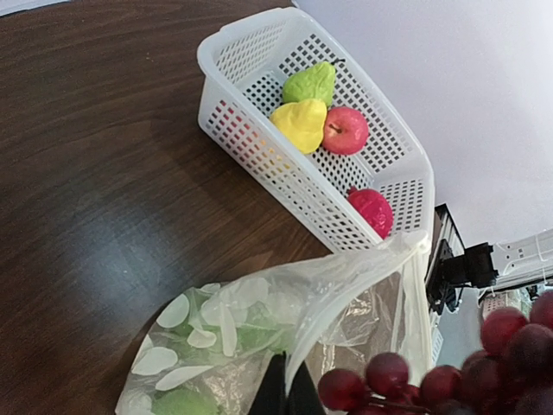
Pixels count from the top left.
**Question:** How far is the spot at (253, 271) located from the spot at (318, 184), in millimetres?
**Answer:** 119

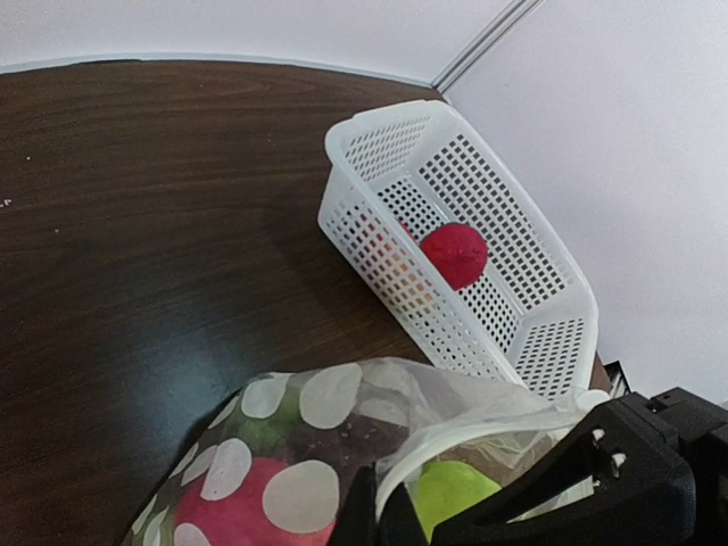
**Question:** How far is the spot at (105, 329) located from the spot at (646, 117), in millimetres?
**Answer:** 804

